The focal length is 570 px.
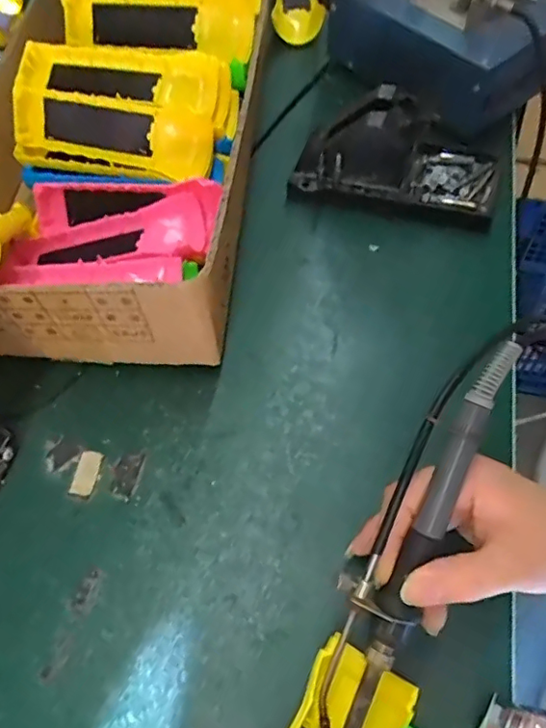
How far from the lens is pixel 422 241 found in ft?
1.470

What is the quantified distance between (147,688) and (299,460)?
0.511 ft

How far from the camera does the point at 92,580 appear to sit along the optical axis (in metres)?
0.324

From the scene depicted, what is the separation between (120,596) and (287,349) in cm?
19.8

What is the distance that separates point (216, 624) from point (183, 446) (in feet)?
0.367

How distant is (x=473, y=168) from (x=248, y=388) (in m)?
0.265

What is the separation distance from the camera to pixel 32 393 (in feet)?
1.284

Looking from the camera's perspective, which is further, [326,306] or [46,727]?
[326,306]

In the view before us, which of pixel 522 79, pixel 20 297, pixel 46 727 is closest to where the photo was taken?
pixel 46 727

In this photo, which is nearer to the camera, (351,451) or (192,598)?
(192,598)

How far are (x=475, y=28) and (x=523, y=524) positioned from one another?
1.290 feet

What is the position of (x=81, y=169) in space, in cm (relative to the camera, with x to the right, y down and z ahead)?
(-15.1, -15.2, 43.6)

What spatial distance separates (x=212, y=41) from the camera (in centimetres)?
47.7

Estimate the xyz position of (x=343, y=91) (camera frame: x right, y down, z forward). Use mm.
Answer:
(66, -262, 564)

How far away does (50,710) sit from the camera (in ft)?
0.948

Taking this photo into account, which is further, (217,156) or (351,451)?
(217,156)

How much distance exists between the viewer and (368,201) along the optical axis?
1.518ft

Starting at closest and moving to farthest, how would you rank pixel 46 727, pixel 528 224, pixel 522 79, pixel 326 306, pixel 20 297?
pixel 46 727 < pixel 20 297 < pixel 326 306 < pixel 522 79 < pixel 528 224

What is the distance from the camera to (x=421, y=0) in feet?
1.670

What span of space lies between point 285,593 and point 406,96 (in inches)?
14.00

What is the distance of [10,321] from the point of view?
0.355m

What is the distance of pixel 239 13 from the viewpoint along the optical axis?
1.490 ft

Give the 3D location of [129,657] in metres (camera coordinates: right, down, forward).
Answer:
(-0.080, 0.164, 0.304)
